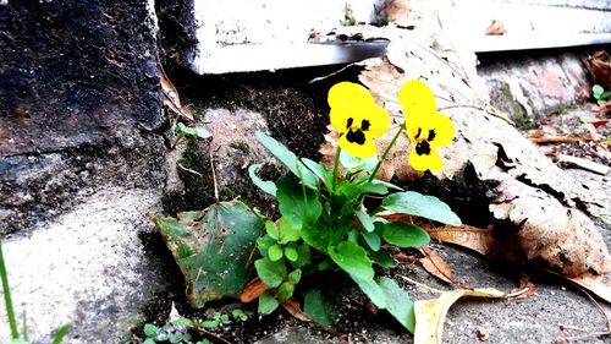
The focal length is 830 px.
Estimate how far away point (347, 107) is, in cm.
35.6
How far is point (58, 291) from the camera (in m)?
0.362
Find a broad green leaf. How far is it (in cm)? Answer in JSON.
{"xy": [214, 250], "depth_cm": 39.0}
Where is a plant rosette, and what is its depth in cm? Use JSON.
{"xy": [342, 209], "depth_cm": 38.2}
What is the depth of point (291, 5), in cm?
54.2
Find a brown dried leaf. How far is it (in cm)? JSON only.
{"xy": [174, 98], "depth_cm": 45.2}
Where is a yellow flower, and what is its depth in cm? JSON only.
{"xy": [424, 125], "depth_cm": 36.1}
